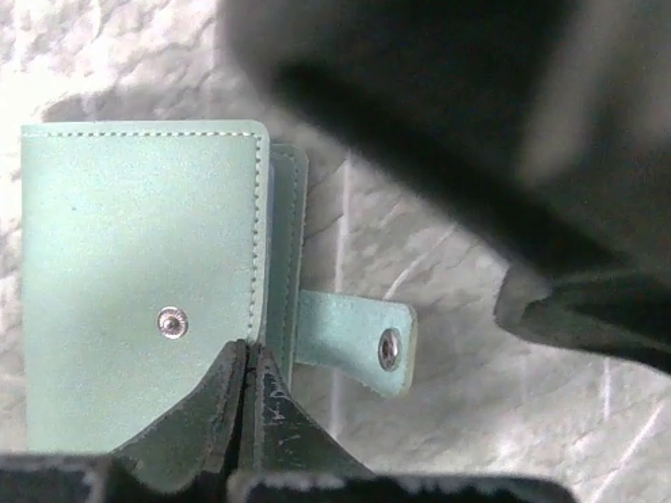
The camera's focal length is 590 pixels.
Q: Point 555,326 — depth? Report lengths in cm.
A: 10.7 cm
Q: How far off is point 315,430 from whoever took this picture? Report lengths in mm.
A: 87 mm
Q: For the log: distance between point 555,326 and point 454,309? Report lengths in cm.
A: 6.3 cm
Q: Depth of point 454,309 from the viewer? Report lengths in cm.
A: 17.0 cm
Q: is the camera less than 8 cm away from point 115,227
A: No
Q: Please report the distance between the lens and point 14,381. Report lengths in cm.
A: 17.7 cm
